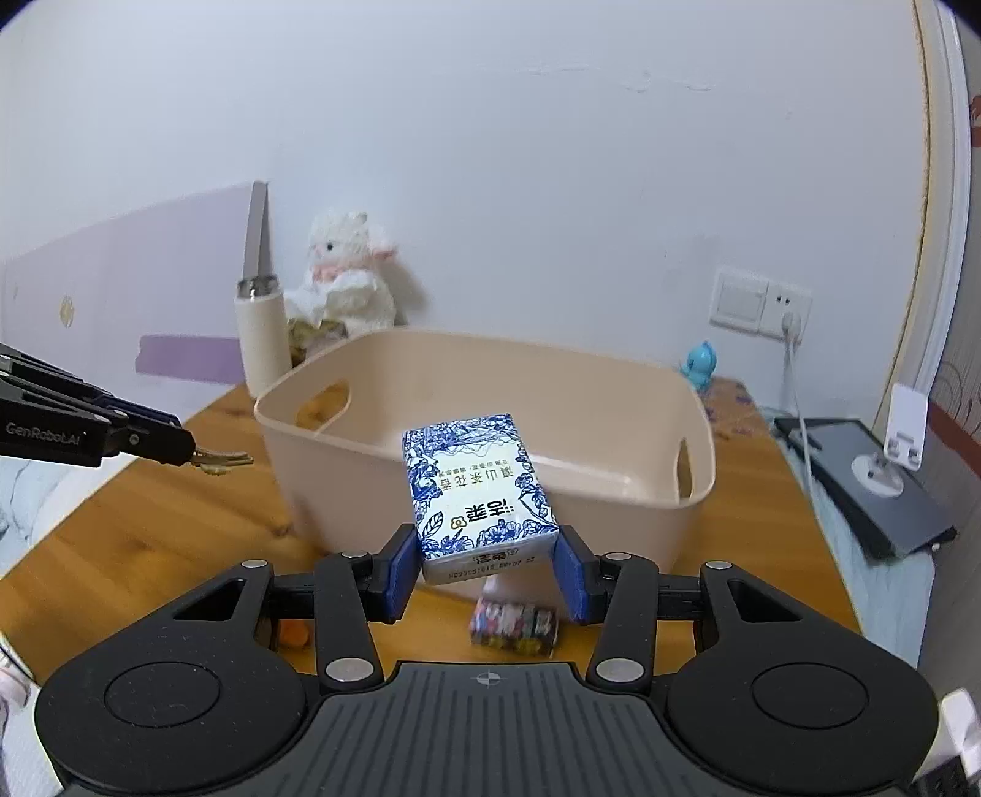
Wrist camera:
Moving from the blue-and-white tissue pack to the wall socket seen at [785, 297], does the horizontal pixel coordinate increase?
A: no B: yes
B

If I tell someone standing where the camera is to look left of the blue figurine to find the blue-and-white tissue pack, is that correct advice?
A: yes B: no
A

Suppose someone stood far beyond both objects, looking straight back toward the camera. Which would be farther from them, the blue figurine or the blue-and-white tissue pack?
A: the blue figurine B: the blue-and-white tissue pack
B

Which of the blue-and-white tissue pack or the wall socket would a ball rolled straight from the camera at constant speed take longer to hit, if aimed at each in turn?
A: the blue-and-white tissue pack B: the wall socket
B

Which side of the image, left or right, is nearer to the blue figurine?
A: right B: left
A

